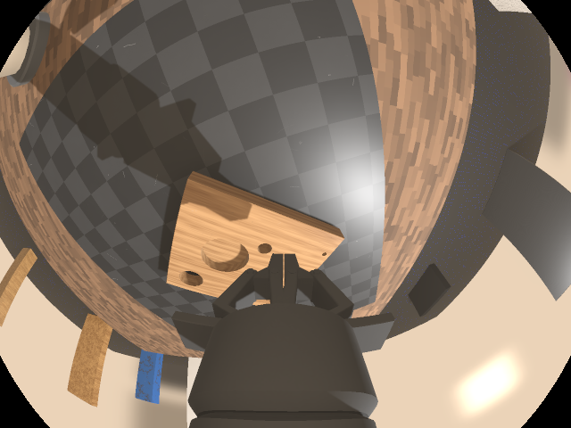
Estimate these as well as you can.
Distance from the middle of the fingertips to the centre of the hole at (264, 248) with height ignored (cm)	2.6 cm
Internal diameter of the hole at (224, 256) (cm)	5.0 cm
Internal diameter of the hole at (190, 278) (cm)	3.0 cm
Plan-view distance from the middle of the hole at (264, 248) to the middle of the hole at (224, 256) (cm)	4.2 cm
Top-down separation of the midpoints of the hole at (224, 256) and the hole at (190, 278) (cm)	6.1 cm
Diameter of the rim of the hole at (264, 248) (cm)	1.4 cm
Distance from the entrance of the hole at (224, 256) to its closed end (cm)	1.1 cm
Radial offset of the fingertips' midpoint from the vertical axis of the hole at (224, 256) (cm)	6.2 cm
